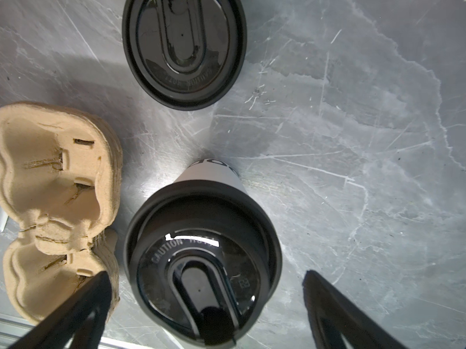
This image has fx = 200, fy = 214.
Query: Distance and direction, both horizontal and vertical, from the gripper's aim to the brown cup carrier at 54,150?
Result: About 0.148m to the left and 0.015m up.
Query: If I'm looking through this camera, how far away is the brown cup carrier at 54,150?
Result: 0.194m.
